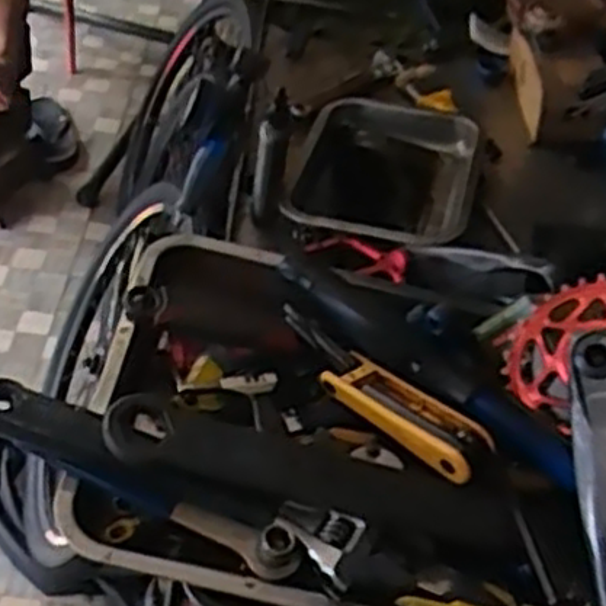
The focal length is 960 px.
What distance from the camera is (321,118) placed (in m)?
1.092

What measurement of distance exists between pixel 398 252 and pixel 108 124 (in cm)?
195.0

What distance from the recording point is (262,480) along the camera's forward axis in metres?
0.588

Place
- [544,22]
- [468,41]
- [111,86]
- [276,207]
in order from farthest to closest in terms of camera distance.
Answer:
[111,86] → [468,41] → [544,22] → [276,207]

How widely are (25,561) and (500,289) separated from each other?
3.676 ft

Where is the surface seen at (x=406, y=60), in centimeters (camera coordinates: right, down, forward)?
(13.5, -32.0, 126.6)

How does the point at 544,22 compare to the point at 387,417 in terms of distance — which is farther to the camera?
the point at 544,22

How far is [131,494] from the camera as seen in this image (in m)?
0.590

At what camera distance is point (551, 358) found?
2.222ft

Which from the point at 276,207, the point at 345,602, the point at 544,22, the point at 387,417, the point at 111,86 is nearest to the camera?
the point at 345,602

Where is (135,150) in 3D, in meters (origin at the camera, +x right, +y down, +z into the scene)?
(-0.405, -0.370, 2.296)

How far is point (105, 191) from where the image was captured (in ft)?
7.567

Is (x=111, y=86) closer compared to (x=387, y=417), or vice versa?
(x=387, y=417)

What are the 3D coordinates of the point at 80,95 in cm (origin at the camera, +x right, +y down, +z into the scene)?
(-63.7, -59.6, 270.5)

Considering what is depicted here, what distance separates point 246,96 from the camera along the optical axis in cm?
106.4

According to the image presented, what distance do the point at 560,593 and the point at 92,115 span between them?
89.90 inches

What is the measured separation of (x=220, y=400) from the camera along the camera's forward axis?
66.8 centimetres

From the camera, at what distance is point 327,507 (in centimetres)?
59.9

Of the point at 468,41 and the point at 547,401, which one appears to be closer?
the point at 547,401

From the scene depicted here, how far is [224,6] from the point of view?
83.64 inches

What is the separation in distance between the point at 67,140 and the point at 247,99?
1.510m

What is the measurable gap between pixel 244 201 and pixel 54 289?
4.054ft

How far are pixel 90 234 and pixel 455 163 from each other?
4.455 ft
